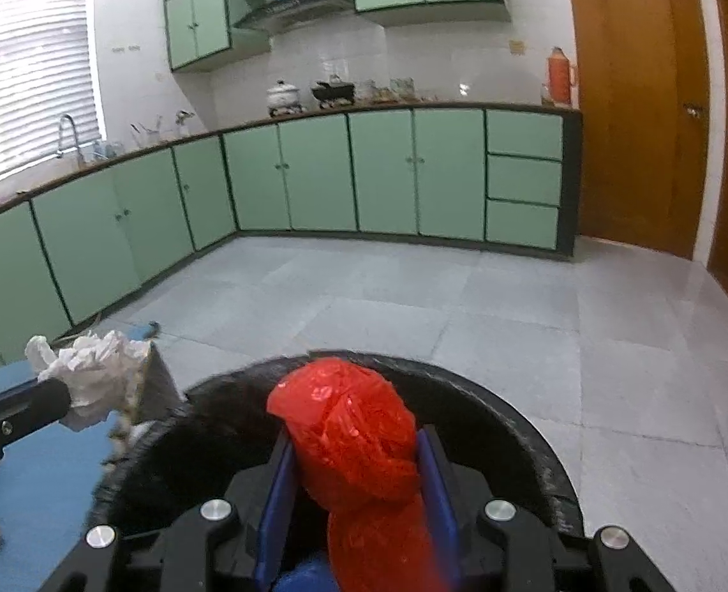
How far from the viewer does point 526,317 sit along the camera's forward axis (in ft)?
4.422

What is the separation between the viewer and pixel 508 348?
1193 mm

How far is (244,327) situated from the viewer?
4.831 feet

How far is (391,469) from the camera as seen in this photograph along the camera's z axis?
0.098 m

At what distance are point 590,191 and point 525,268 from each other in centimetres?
79.3

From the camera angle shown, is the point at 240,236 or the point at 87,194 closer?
the point at 87,194

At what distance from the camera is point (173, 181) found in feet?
6.603

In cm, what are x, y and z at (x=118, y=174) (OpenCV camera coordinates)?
(-125.4, -66.6, 166.5)

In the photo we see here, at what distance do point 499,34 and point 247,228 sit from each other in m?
2.040

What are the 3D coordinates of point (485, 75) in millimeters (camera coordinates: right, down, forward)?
(699, -1308, 1948)

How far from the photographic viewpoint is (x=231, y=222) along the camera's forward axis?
252.5 centimetres

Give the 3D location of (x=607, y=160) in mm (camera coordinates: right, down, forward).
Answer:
(1391, -822, 1837)

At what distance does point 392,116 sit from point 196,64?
1640mm

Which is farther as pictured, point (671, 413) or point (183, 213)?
point (183, 213)

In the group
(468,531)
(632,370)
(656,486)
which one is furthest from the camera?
(632,370)

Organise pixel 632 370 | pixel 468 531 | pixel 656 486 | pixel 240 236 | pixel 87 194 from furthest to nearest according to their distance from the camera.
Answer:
pixel 240 236, pixel 87 194, pixel 632 370, pixel 656 486, pixel 468 531

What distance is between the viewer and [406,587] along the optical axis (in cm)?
9.3

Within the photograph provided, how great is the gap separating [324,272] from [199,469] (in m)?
1.610

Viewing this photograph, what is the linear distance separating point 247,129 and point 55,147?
3.986 feet

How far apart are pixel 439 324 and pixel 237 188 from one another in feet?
5.712

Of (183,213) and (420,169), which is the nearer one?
(420,169)

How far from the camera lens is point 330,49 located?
2.228 m

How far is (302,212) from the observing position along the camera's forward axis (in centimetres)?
231.8
